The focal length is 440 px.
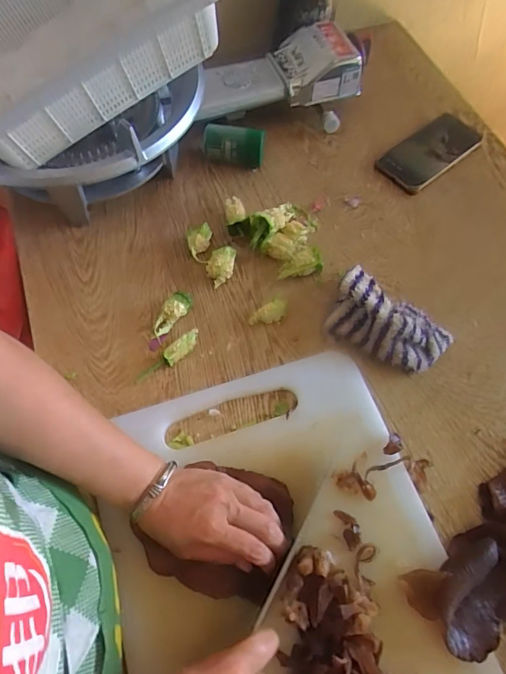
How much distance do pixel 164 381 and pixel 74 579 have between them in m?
0.220

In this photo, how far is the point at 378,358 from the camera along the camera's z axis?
49.8 centimetres

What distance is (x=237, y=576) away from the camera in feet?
1.291

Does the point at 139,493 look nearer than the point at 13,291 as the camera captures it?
Yes

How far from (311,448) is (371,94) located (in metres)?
0.618

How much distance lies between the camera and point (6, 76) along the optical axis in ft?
1.845

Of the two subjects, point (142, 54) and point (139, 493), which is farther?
point (142, 54)

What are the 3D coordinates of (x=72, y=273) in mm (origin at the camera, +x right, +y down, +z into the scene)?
(-223, -79, 549)

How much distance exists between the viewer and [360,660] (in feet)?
1.168

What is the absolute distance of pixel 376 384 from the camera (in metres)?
0.490

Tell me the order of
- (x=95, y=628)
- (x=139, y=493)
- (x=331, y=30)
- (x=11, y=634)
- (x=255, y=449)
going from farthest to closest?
(x=331, y=30) → (x=255, y=449) → (x=139, y=493) → (x=95, y=628) → (x=11, y=634)

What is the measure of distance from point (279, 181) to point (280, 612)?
52.1 cm

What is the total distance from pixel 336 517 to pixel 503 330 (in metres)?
0.300

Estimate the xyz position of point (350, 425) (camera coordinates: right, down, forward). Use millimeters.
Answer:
(100, 92, 457)

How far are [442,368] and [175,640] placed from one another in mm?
379

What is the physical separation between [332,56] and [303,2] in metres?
0.143

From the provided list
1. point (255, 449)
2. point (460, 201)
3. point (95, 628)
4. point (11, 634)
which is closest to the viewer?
point (11, 634)

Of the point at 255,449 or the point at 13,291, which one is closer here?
the point at 255,449

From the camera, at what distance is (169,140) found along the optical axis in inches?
19.76

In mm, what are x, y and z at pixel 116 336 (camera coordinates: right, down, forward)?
(-158, -1, 515)

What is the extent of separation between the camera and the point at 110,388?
0.490 m

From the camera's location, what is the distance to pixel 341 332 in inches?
19.92

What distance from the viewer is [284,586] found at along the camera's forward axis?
396mm
